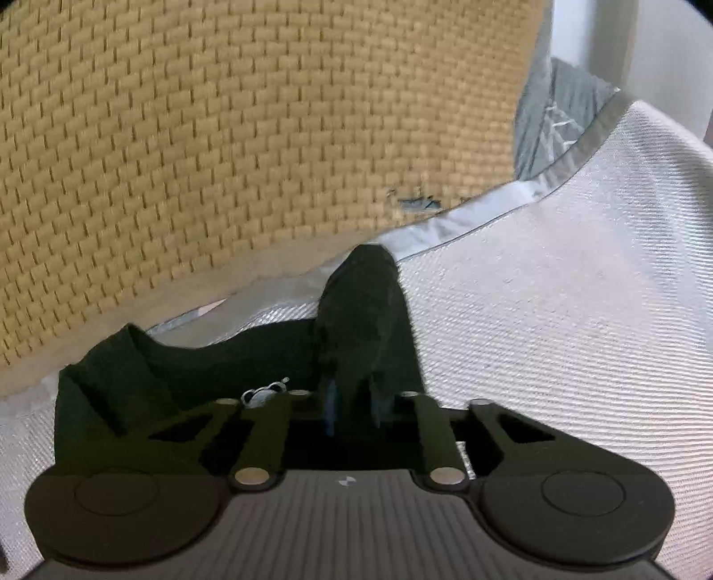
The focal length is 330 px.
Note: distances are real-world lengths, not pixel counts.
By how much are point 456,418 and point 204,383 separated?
139 millimetres

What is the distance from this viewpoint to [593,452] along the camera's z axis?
61 mm

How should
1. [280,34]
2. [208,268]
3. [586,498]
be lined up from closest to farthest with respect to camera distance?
[586,498], [280,34], [208,268]

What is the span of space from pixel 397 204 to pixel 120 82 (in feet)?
0.664

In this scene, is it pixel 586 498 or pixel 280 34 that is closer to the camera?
pixel 586 498

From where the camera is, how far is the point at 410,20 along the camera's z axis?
0.164 m

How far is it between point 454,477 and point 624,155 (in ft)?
1.410

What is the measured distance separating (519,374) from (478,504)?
0.163 meters

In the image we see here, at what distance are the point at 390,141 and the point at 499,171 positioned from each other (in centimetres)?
11.8

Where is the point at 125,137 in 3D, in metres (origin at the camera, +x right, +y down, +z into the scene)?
(-0.127, -0.091, 0.135)

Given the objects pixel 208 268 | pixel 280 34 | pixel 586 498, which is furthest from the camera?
pixel 208 268

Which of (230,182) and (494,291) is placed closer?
(230,182)

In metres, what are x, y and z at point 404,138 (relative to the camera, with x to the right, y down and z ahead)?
(0.034, -0.116, 0.213)

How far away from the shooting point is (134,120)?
132 mm

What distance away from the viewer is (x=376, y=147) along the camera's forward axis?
0.679 feet

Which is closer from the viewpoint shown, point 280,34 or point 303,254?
point 280,34

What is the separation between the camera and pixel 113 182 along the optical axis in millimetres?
144

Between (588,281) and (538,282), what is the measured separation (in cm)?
5.6

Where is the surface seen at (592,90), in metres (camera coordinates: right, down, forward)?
(0.308, -0.278, 0.289)

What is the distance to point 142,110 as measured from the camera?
0.132m

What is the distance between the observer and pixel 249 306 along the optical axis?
211mm

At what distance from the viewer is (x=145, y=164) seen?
0.149m

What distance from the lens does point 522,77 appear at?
22.5 centimetres
